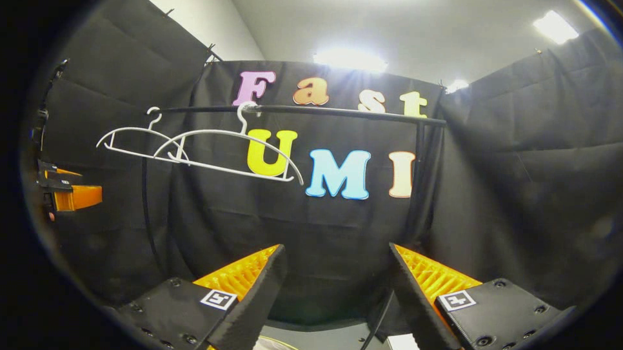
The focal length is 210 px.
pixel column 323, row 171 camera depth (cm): 111
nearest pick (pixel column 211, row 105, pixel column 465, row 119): pixel column 465, row 119
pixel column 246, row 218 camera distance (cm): 108
